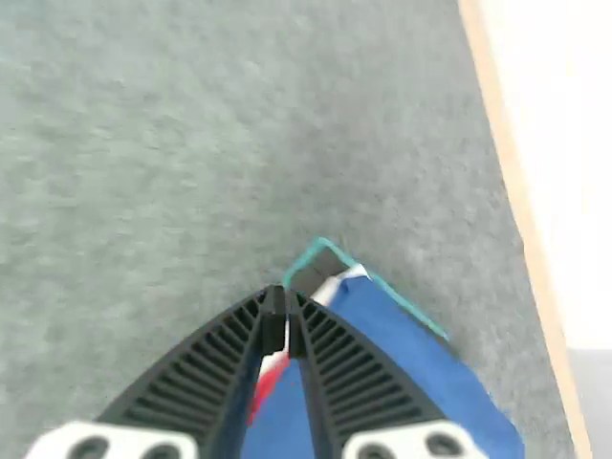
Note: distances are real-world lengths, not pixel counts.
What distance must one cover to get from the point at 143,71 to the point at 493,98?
32.4cm

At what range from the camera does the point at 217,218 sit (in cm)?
32.1

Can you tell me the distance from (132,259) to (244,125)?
5.19 inches

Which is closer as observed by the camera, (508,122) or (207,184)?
(207,184)

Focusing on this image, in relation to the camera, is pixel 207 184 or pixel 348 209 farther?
pixel 348 209

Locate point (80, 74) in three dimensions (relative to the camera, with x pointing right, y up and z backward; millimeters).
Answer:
(-167, 111, -308)

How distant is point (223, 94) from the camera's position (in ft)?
1.118

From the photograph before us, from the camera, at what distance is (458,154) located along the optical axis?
0.409 meters

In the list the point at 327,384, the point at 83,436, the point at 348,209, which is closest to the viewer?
the point at 83,436

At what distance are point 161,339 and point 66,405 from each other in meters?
0.066

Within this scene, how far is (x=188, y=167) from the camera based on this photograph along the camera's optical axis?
32.1 cm

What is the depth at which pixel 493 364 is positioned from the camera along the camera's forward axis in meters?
0.381

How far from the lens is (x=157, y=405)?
3.29 inches

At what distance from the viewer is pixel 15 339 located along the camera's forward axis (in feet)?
0.874

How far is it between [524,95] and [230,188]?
294mm

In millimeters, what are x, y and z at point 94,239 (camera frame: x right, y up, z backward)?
(-149, -6, -291)

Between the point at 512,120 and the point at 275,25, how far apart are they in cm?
24.5

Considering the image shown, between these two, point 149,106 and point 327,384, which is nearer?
point 327,384

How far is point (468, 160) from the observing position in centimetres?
41.1

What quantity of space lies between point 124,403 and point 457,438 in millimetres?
62

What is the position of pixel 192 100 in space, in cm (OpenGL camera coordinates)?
(-9.4, 9.9, -33.2)

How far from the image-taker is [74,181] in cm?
29.3

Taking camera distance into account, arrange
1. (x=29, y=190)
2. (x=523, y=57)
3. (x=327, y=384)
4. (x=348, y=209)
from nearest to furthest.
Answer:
(x=327, y=384)
(x=29, y=190)
(x=348, y=209)
(x=523, y=57)
